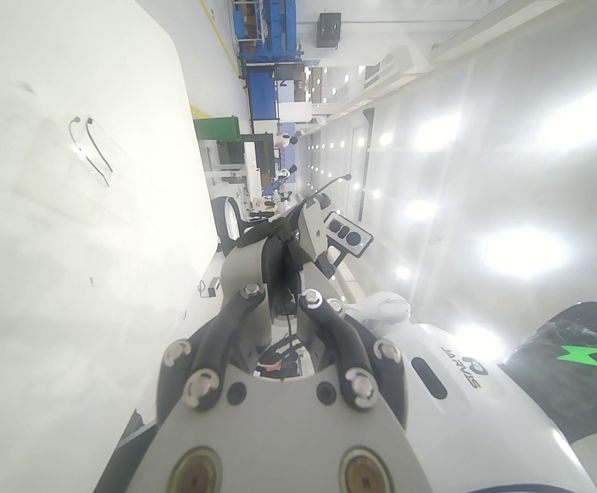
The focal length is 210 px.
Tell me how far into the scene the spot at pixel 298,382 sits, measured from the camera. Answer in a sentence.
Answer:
The estimated depth of the spot at pixel 298,382 from the camera is 0.06 meters.
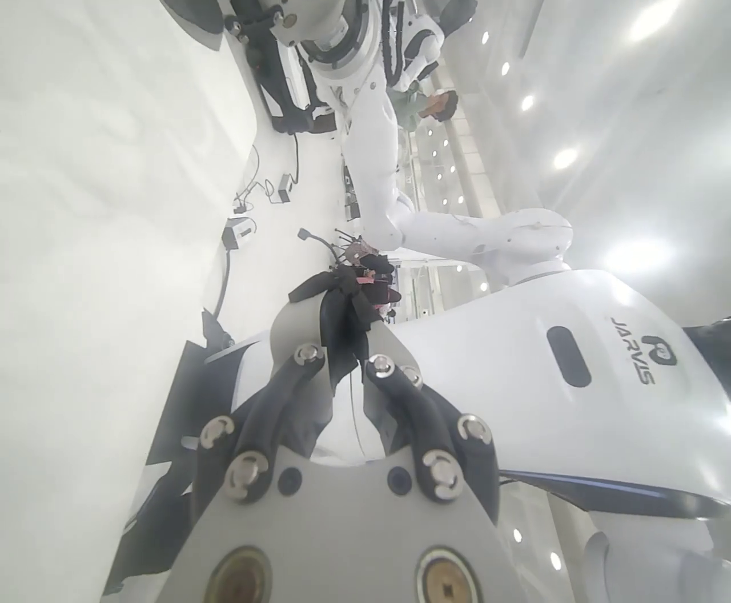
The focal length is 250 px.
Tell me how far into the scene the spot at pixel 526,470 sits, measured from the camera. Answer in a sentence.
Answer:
The estimated depth of the spot at pixel 526,470 from the camera is 0.30 meters.
